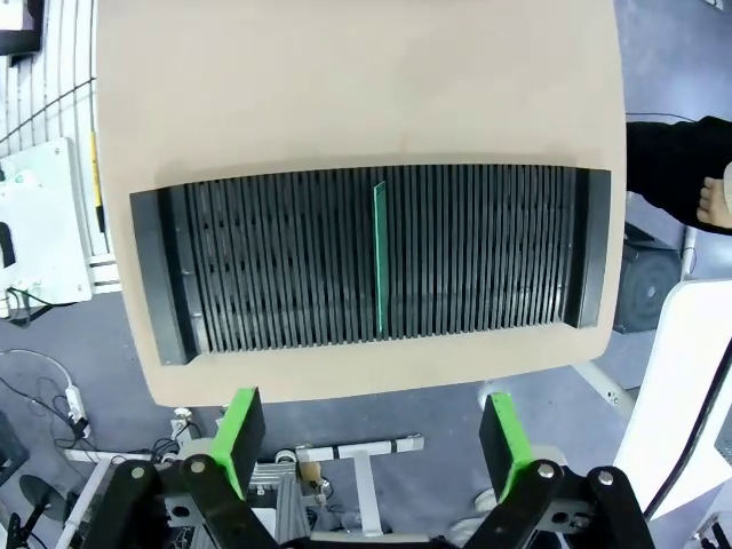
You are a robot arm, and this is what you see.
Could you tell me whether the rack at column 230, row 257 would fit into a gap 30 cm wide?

yes

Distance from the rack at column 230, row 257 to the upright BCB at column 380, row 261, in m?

0.147 m

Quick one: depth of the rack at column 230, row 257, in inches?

15.2 in.

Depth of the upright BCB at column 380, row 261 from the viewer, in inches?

About 15.4 in from the camera.

